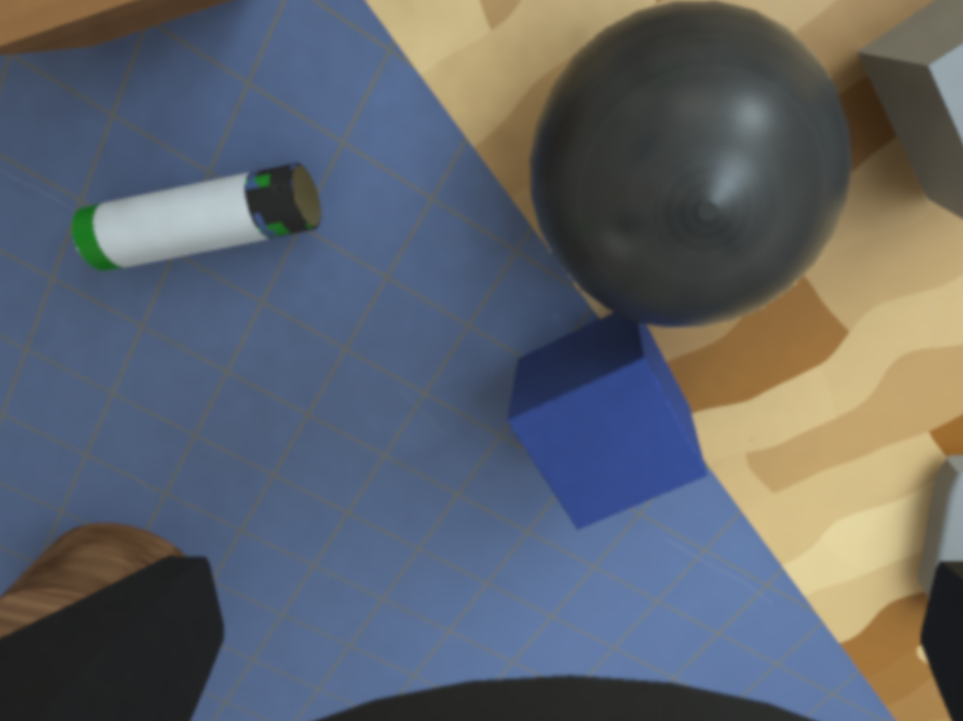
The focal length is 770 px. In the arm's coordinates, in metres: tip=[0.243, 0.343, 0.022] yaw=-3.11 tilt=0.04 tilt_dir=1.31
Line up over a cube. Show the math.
Cube: at (604, 420)
Where the gripper would land: (574, 401)
Offset right in the image: about 0.007 m
Offset up in the image: about -0.004 m
Image right, in the arm's axes = (cos(yaw), sin(yaw)) = (cos(-3.11), sin(-3.11)) = (-1.000, -0.032)
Image up, in the arm's axes = (-sin(yaw), cos(yaw)) = (0.032, -1.000)
Move = offset right * image right + offset up * image up = 0.007 * (-1.000, -0.032) + (-0.004) * (0.032, -1.000) = (-0.007, 0.004) m
New position = tip + move = (0.243, 0.343) + (-0.007, 0.004) = (0.236, 0.347) m
Length of the move = sqrt((-0.007)^2 + 0.004^2) = 0.008 m
Already lined up (within 0.02 m)? 0.008 < 0.02, so yes
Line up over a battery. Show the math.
Battery: at (198, 218)
Where the gripper would land: (574, 401)
Offset right in the image: about -0.079 m
Offset up in the image: about 0.034 m
Image right, in the arm's axes = (cos(yaw), sin(yaw)) = (cos(-3.11), sin(-3.11)) = (-1.000, -0.032)
Image up, in the arm's axes = (-sin(yaw), cos(yaw)) = (0.032, -1.000)
Move = offset right * image right + offset up * image up = -0.079 * (-1.000, -0.032) + 0.034 * (0.032, -1.000) = (0.080, -0.031) m
New position = tip + move = (0.243, 0.343) + (0.080, -0.031) = (0.323, 0.312) m
Length of the move = sqrt(0.080^2 + (-0.031)^2) = 0.086 m
Already lined up (within 0.02 m)? 0.086 >= 0.02, so no
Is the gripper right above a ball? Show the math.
Ball: at (690, 164)
Where the gripper would land: (574, 401)
Offset right in the image: about 0.018 m
Offset up in the image: about 0.052 m
Image right, in the arm's axes = (cos(yaw), sin(yaw)) = (cos(-3.11), sin(-3.11)) = (-1.000, -0.032)
Image up, in the arm's axes = (-sin(yaw), cos(yaw)) = (0.032, -1.000)
Move = offset right * image right + offset up * image up = 0.018 * (-1.000, -0.032) + 0.052 * (0.032, -1.000) = (-0.016, -0.053) m
New position = tip + move = (0.243, 0.343) + (-0.016, -0.053) = (0.227, 0.290) m
Length of the move = sqrt((-0.016)^2 + (-0.053)^2) = 0.055 m
Lined up (within 0.02 m)? 0.055 >= 0.02, so no
